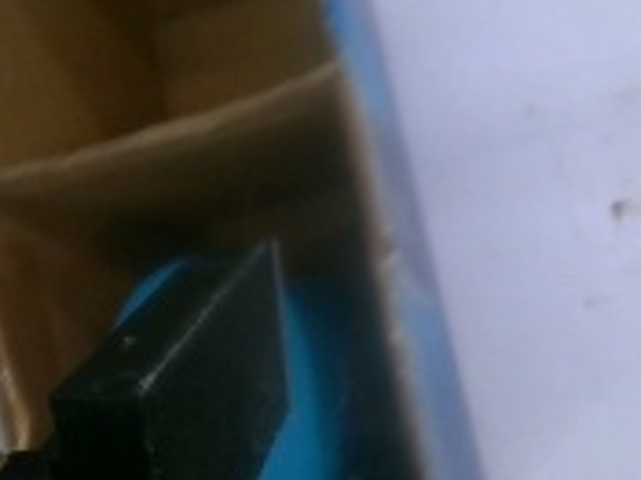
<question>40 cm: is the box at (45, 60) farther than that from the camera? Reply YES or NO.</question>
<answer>NO.</answer>
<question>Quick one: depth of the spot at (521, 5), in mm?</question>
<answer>344 mm.</answer>
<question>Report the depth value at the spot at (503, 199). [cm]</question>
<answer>33.8 cm.</answer>
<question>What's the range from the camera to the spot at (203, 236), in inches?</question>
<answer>13.1 in.</answer>
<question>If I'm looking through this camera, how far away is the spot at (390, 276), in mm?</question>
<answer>183 mm.</answer>
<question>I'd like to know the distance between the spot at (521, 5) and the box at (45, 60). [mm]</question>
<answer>194 mm.</answer>
